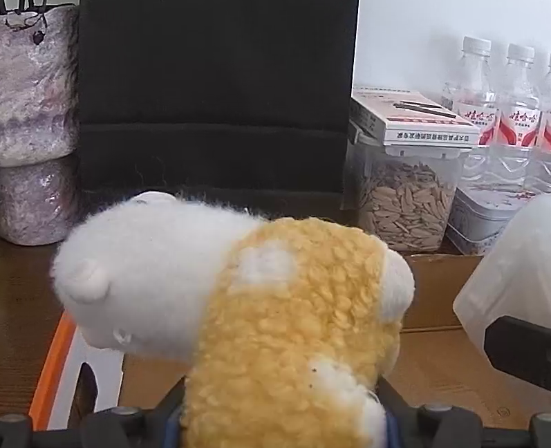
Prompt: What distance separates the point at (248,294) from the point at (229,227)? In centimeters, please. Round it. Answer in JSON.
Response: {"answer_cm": 3}

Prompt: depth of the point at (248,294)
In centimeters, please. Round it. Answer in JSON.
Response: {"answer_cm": 13}

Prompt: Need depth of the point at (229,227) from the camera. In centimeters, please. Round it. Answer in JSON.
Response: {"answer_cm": 15}

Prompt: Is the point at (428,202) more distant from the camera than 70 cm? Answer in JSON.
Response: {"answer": false}

